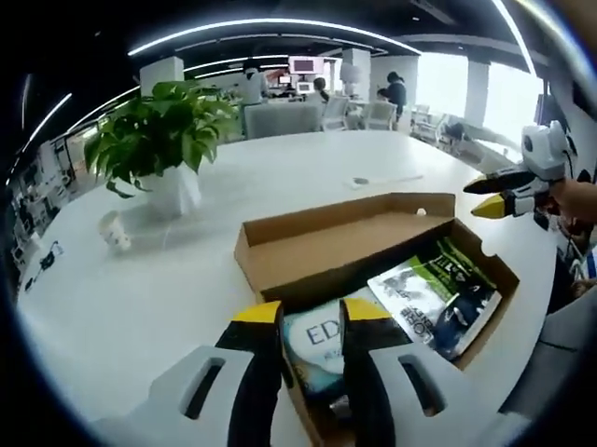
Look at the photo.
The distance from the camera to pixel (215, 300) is 0.243m.
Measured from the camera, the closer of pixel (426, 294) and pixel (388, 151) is pixel (426, 294).
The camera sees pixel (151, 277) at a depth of 0.260m.
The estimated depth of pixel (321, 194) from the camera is 0.468m.
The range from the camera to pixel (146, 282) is 0.249m.
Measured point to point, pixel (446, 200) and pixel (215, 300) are 0.381m apart.
